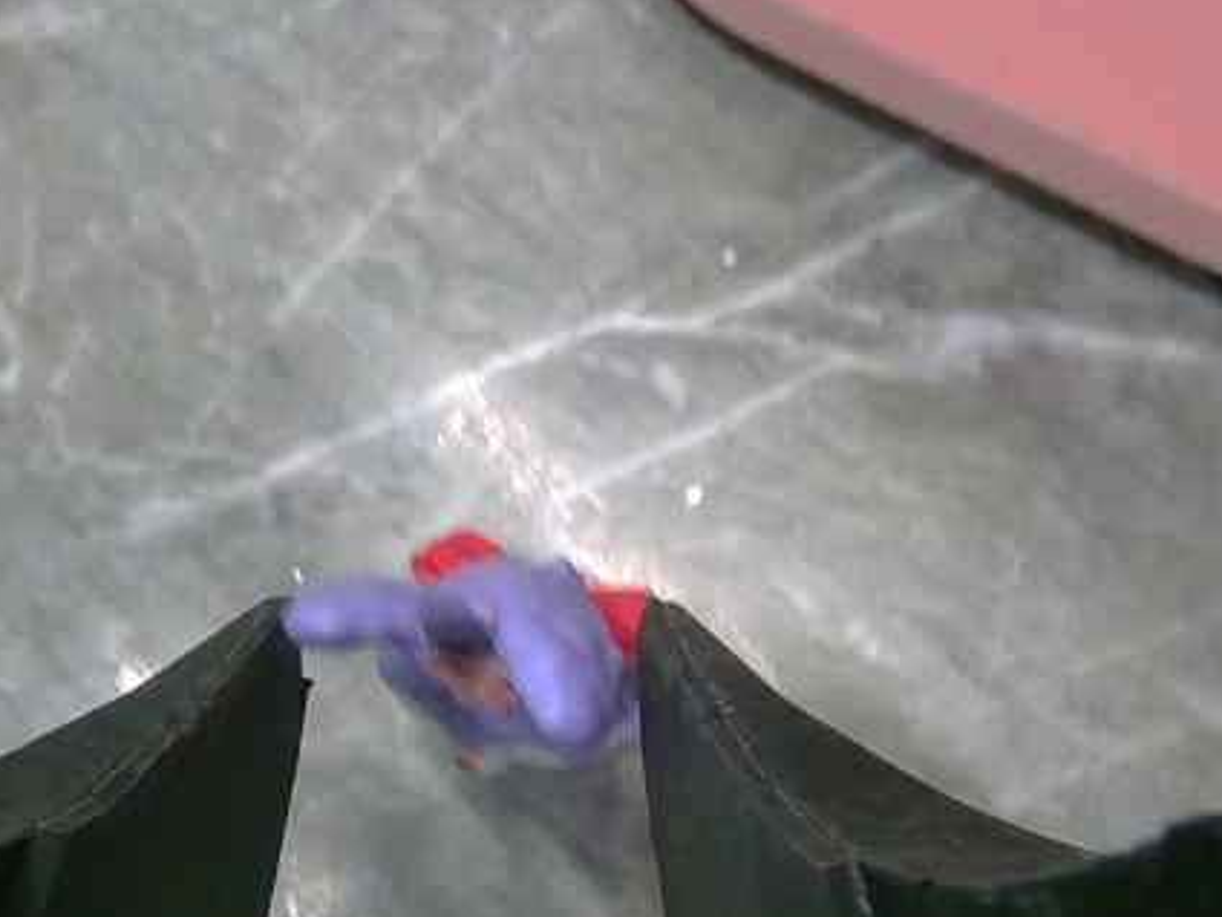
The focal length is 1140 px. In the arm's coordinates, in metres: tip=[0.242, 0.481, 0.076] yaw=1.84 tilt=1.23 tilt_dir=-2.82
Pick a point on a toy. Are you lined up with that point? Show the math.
Toy: pixel (505, 650)
Spot straight below the gripper: (465, 628)
Gap right in the image ~ 0.009 m
Gap up in the image ~ -0.008 m
Image right, in the arm's axes = (cos(yaw), sin(yaw)) = (cos(1.84), sin(1.84)) = (-0.266, 0.964)
Image up, in the arm's axes = (-sin(yaw), cos(yaw)) = (-0.964, -0.266)
Move = gap right * image right + gap up * image up = 0.009 * (-0.266, 0.964) + (-0.008) * (-0.964, -0.266) = (0.005, 0.011) m
Target = tip + move = (0.242, 0.481) + (0.005, 0.011) = (0.247, 0.492) m
Length of the move = sqrt(0.005**2 + 0.011**2) = 0.012 m
Lined up (within 0.02 m)? 0.012 < 0.02, so yes
